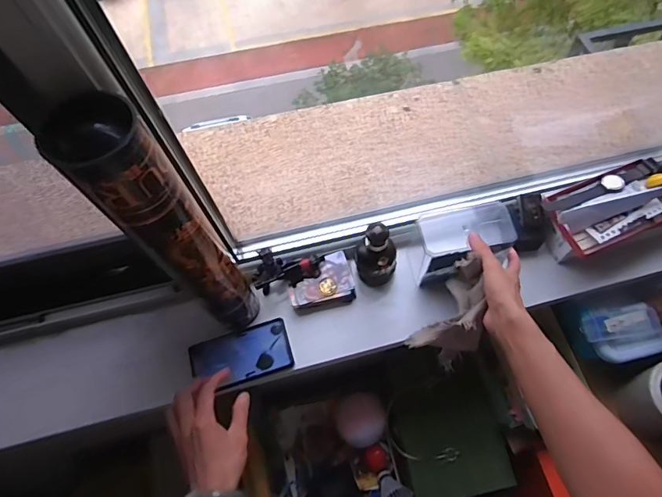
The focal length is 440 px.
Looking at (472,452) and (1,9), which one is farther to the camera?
(472,452)

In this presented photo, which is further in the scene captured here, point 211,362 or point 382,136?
point 382,136

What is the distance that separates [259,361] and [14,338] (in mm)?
347

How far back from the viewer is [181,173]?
1.497 ft

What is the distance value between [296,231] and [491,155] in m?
0.370

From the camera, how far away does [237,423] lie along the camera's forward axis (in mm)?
531

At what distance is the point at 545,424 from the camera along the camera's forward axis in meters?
0.444

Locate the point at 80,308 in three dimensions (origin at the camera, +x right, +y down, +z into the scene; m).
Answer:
(-0.377, 0.090, 0.698)

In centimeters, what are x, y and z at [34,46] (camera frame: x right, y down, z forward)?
(-19.1, -13.1, 30.0)

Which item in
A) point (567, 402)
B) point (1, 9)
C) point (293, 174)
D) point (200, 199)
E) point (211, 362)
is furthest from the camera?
point (293, 174)

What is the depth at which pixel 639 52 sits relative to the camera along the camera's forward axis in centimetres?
84.2

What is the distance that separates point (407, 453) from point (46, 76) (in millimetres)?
756

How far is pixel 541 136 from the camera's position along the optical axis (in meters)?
0.761

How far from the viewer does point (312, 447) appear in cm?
84.0

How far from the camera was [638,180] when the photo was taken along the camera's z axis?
633mm

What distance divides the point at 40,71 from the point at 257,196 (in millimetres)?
437

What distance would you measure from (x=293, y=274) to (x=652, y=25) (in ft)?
5.186

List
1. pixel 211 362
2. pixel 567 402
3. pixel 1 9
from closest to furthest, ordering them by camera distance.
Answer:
pixel 1 9 → pixel 567 402 → pixel 211 362

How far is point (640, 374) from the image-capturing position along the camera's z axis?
2.242ft

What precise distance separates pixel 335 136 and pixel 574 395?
56.8 cm

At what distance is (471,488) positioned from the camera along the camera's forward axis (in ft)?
2.459

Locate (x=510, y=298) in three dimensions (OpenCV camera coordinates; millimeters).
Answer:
(212, 58, 497)

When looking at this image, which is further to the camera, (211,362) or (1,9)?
(211,362)
